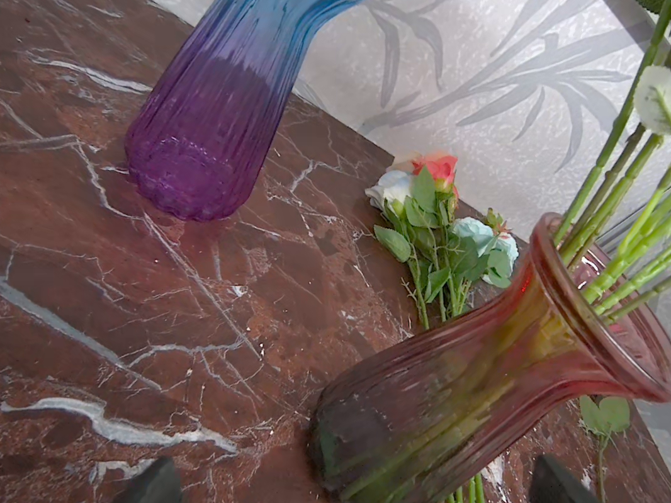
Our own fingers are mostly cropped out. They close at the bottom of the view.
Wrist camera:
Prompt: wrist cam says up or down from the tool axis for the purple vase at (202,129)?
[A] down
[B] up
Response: B

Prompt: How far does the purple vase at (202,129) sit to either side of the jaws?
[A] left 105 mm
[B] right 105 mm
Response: A

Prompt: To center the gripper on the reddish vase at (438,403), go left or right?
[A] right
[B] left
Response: A

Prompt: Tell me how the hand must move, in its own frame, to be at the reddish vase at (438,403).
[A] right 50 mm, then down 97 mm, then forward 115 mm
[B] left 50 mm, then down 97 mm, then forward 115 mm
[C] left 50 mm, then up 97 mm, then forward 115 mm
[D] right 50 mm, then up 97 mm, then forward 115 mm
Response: A

